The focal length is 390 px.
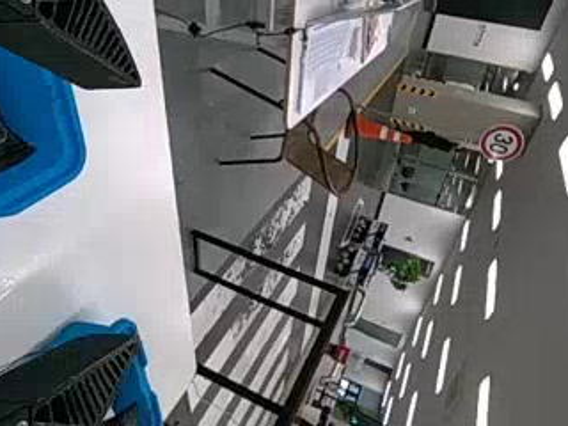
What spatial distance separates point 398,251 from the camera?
9250mm

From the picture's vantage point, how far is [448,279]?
8812 millimetres

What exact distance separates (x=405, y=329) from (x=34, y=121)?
30.005 feet

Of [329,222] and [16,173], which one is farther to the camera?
[329,222]

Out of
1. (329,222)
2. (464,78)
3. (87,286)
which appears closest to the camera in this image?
(87,286)

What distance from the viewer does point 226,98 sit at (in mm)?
2076

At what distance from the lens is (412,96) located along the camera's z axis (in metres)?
7.613

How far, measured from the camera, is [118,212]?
49.4cm

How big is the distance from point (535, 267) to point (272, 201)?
3.539 m

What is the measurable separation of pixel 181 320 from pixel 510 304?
5.414 m

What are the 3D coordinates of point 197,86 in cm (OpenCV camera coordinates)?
(-40.7, -60.1, 181.3)

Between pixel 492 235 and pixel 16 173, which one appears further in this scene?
pixel 492 235

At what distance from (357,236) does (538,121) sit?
411.0 cm

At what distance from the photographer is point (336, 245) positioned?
7.057 m

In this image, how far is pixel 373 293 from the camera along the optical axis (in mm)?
8930

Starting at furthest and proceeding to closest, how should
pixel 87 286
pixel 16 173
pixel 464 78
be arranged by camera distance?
pixel 464 78
pixel 87 286
pixel 16 173

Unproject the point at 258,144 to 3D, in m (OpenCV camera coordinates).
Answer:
(-0.176, -0.469, 2.638)

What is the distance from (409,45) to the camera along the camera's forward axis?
7.804m

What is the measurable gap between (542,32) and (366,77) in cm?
537.7

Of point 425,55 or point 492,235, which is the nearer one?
point 492,235

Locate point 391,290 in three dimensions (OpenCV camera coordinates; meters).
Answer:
(2.491, 1.796, 8.898)

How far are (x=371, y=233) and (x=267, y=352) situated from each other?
4.722 metres

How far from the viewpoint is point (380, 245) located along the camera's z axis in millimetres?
8743
